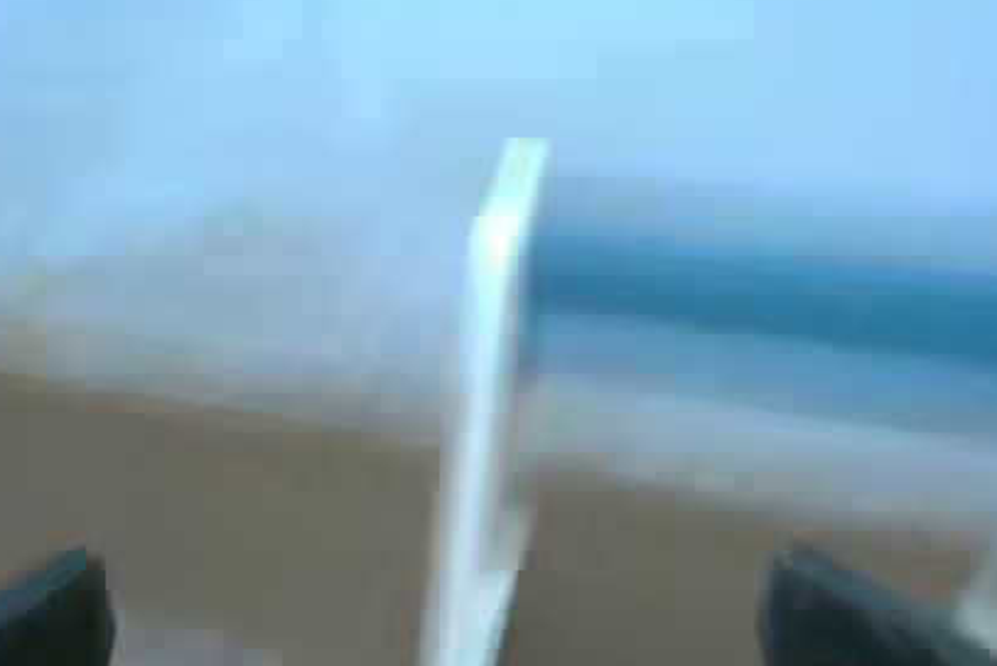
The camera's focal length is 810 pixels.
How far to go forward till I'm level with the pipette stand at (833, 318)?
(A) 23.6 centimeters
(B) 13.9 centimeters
A
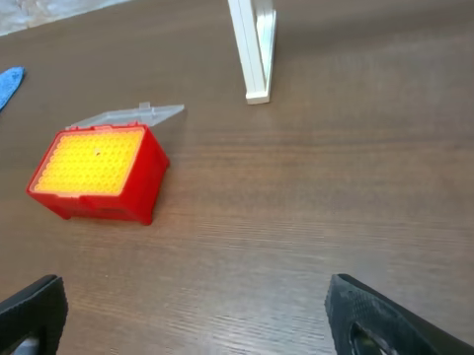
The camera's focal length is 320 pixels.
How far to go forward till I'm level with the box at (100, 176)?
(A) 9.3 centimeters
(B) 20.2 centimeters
B
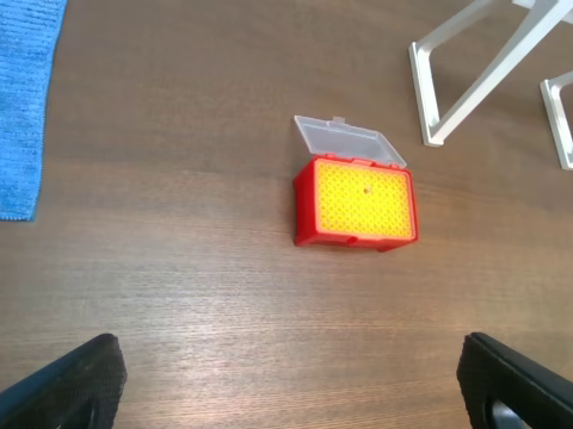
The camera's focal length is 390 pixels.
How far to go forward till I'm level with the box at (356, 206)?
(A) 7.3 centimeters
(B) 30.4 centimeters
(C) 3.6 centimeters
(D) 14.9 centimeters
B
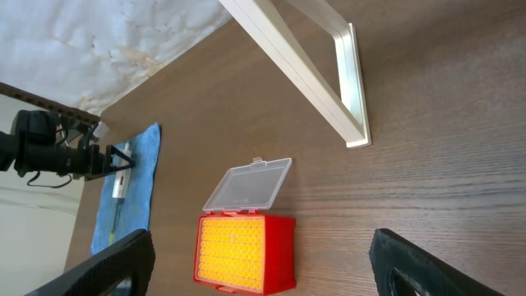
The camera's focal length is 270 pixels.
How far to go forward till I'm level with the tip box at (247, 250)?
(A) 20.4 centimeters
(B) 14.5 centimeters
B
